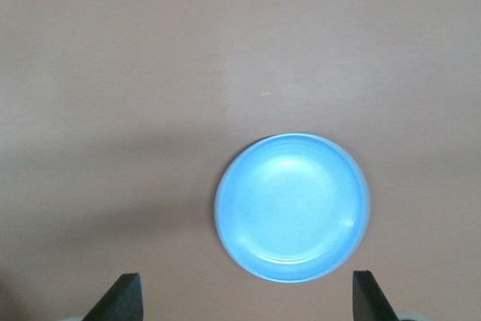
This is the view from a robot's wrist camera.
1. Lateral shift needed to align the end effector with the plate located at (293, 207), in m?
Right: 0.044 metres
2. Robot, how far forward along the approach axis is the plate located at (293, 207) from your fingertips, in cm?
31.3 centimetres
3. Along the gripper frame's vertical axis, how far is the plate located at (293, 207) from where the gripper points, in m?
Down: 0.058 metres
